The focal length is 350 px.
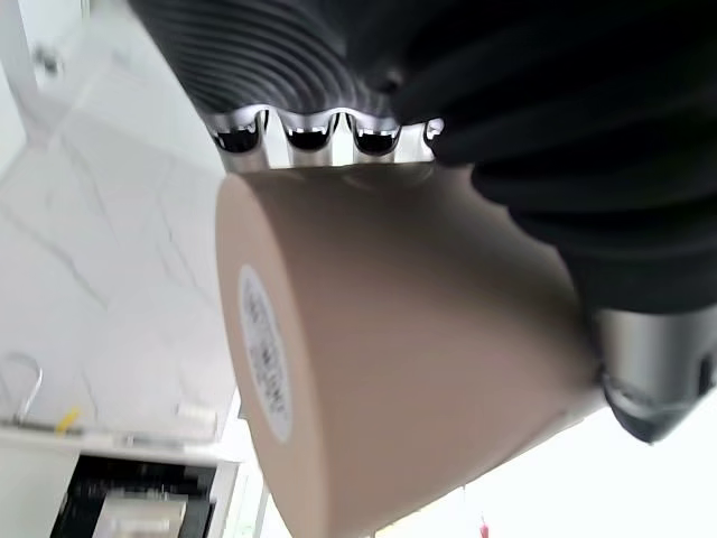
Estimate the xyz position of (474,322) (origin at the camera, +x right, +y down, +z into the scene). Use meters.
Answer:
(0.025, 0.008, 0.082)

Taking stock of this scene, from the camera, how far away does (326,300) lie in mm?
72

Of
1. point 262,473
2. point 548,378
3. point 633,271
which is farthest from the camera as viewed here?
point 262,473

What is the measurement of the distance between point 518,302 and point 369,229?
41mm

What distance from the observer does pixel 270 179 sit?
0.263 ft

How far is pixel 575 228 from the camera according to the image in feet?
0.20

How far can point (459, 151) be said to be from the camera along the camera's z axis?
6.5cm

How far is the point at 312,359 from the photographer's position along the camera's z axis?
0.07m

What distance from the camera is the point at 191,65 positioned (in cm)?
7.5

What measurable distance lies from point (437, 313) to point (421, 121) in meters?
0.04

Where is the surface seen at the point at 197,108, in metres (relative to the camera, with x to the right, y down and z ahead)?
(-0.044, -0.047, 0.091)

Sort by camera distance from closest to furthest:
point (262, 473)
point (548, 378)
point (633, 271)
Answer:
1. point (633, 271)
2. point (548, 378)
3. point (262, 473)

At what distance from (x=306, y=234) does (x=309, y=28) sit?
0.04 m

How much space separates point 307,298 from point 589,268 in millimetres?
56

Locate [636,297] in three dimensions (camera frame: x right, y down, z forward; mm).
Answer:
(50, 2, 65)

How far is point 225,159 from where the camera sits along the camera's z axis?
11.4 cm

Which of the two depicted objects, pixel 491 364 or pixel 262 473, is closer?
pixel 491 364

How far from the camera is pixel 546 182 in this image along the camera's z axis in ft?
0.19

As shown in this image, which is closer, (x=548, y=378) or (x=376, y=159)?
(x=548, y=378)

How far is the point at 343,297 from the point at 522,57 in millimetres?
50

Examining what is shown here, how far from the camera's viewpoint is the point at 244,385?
0.11 m

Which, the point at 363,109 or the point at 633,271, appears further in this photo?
the point at 363,109

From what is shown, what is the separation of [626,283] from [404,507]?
6.4 centimetres
